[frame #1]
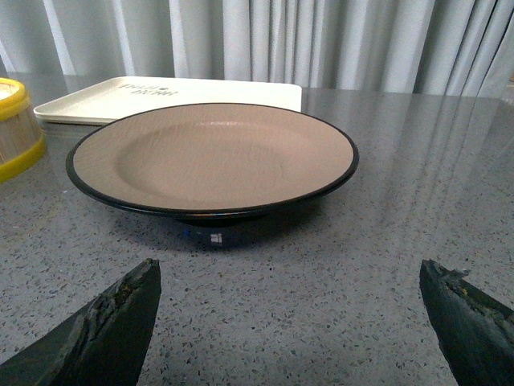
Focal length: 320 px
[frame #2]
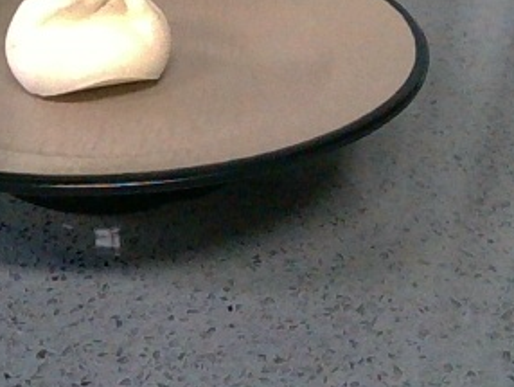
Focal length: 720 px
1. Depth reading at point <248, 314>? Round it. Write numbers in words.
twenty-one centimetres
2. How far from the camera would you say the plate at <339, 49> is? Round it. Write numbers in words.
twenty-eight centimetres
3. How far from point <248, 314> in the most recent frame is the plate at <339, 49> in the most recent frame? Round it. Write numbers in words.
twelve centimetres
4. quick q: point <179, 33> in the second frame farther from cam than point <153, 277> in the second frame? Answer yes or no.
yes
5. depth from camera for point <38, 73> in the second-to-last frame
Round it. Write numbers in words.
seventy-seven centimetres
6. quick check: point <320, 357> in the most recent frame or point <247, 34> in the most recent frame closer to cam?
point <320, 357> in the most recent frame
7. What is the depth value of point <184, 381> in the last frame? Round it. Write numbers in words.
eighteen centimetres
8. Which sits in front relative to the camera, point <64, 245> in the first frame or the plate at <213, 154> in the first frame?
point <64, 245> in the first frame
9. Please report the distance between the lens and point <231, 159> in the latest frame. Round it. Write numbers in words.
eighteen centimetres
